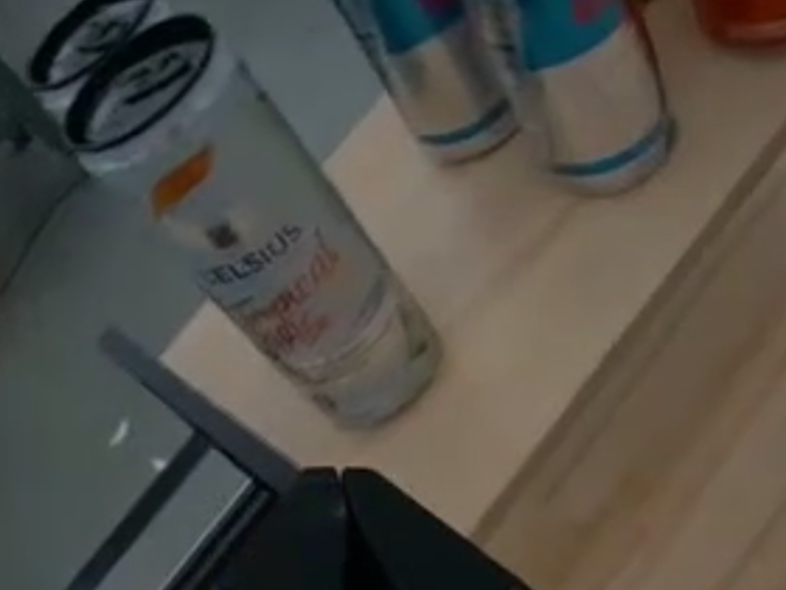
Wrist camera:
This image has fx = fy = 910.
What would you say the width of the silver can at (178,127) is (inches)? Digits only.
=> 2.0
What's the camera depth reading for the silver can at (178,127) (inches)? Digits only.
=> 9.7
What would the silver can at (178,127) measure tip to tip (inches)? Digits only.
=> 6.2
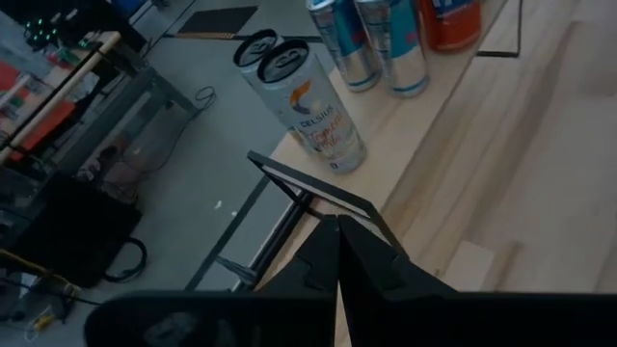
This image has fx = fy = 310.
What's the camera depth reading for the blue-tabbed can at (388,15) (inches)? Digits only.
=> 12.2
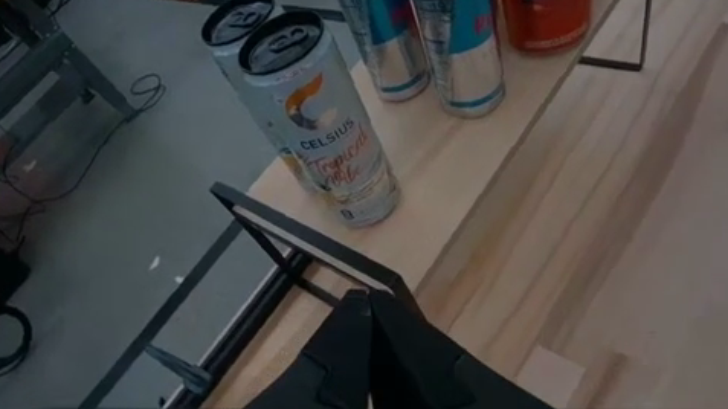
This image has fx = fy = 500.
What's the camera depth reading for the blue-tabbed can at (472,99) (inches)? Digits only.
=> 15.1
